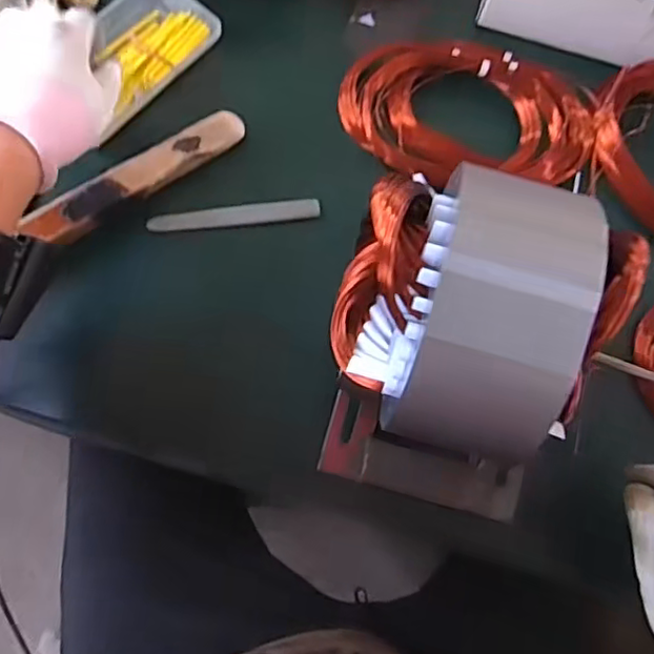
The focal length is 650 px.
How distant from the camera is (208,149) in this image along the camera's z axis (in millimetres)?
508

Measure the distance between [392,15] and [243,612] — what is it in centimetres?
55.5

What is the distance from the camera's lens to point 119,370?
48.8 centimetres

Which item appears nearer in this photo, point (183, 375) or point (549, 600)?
point (183, 375)

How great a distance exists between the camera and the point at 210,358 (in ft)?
1.655

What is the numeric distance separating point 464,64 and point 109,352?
361 millimetres

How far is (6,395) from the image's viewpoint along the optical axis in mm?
460

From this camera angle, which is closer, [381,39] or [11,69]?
[11,69]

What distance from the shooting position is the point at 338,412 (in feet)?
1.457

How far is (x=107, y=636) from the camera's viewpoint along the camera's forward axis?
0.570 meters

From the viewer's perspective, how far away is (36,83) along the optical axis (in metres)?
0.403

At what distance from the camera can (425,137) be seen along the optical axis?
0.540 m

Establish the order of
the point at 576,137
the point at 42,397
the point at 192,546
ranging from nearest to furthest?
the point at 42,397, the point at 576,137, the point at 192,546

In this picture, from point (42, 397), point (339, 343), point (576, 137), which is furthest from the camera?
point (576, 137)

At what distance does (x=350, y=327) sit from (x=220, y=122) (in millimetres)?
221

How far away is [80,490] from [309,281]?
1.071ft

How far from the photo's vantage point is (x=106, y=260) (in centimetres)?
49.1

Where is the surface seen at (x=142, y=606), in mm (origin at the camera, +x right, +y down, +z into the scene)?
(-165, 249, 581)

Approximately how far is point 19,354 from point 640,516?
0.424 m

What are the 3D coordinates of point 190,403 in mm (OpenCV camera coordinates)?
(-104, 58, 497)

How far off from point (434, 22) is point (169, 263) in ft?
1.035

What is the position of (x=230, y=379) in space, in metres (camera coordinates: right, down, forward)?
(-0.075, 0.041, 0.509)

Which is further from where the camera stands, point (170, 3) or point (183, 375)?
point (170, 3)
